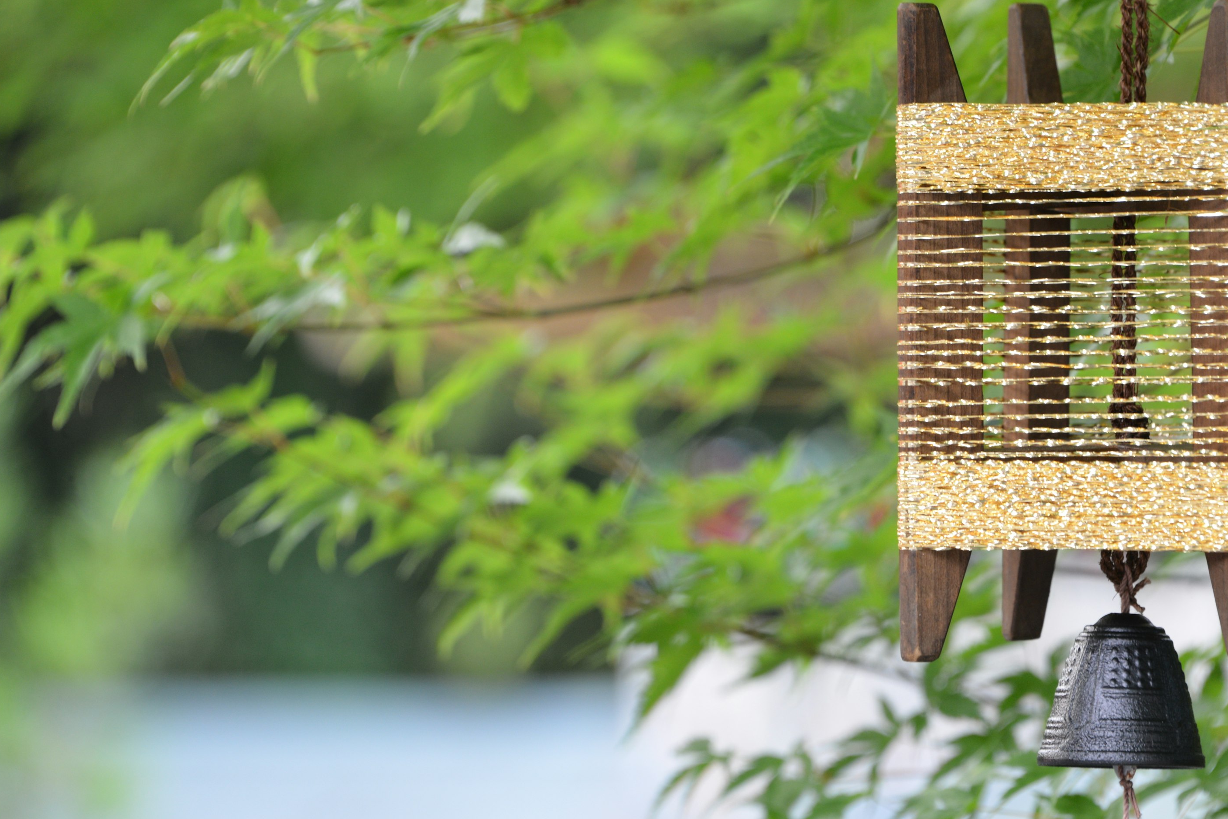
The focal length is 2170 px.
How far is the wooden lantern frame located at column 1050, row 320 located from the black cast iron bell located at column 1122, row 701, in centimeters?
9.3 centimeters
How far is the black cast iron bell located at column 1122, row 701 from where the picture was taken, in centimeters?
52.1 centimeters
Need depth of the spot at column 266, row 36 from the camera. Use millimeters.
636 millimeters
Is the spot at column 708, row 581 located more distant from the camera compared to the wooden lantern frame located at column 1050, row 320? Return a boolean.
true
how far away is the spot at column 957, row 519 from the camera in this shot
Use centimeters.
50.7 centimeters
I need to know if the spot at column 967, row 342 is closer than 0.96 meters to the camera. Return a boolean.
true
